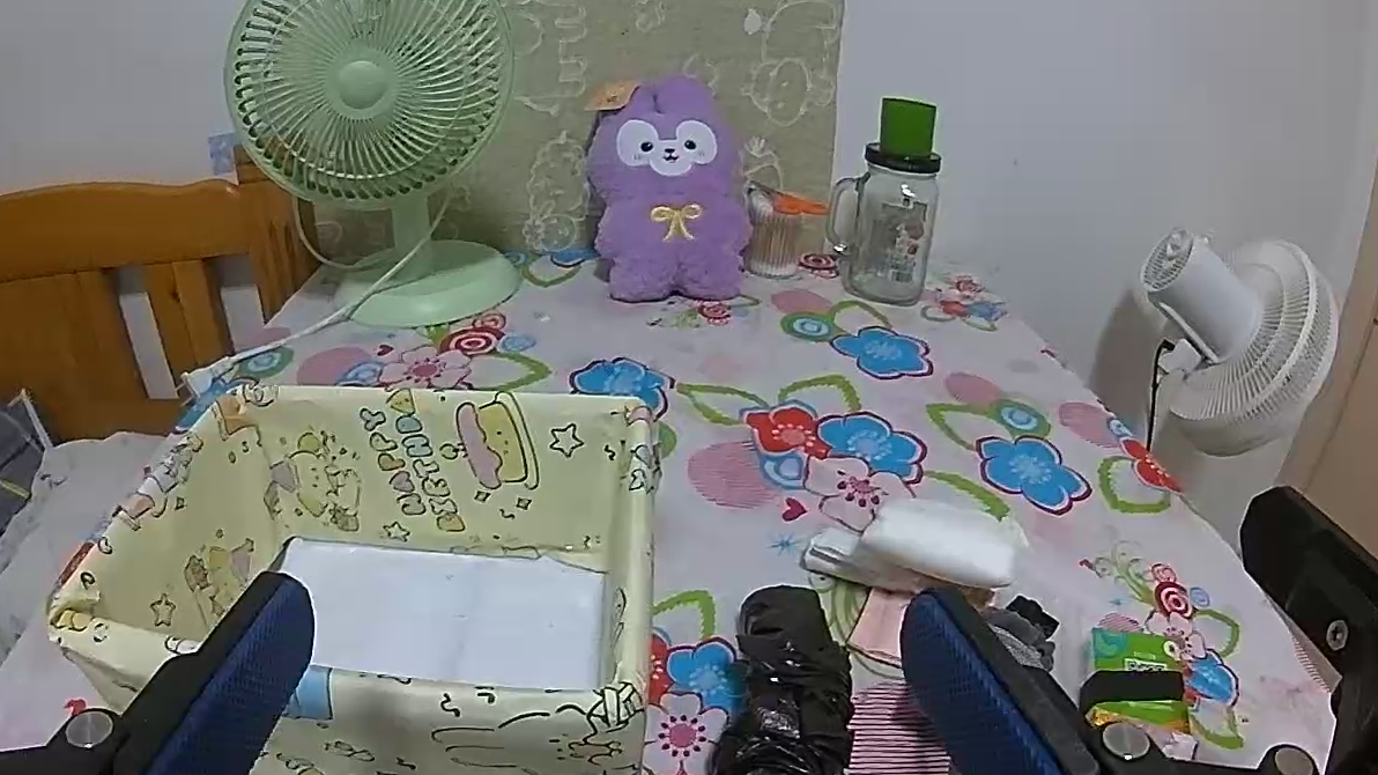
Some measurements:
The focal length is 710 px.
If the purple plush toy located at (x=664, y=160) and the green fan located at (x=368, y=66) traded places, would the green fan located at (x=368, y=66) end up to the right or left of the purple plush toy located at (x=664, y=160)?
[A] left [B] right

[B]

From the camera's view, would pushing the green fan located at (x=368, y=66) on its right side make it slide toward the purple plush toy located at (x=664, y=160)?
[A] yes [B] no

[B]

